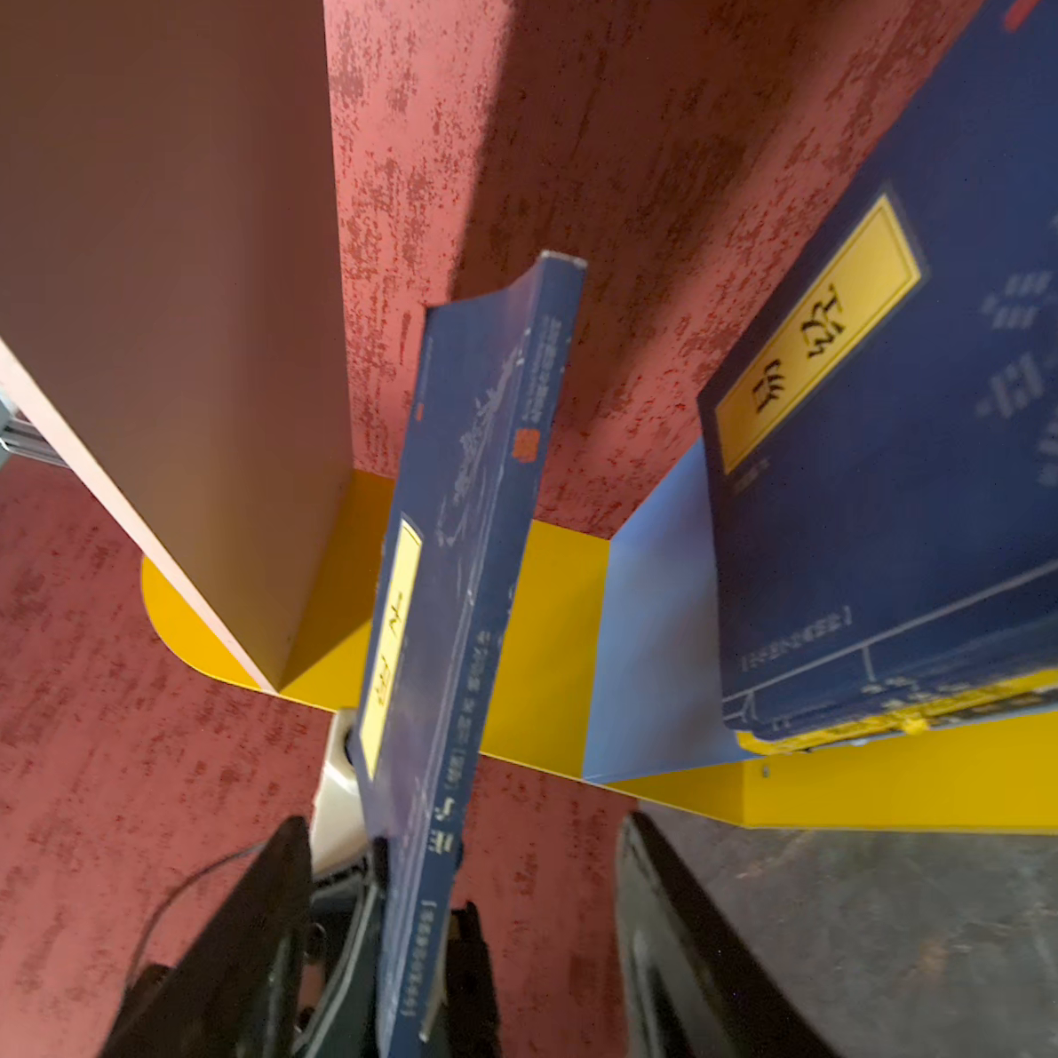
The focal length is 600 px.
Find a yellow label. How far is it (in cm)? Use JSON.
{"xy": [871, 274], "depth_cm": 16.4}
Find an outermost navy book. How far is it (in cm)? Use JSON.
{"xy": [492, 363], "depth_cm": 14.0}
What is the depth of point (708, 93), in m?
0.36
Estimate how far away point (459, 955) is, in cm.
24.2
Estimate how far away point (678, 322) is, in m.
0.49
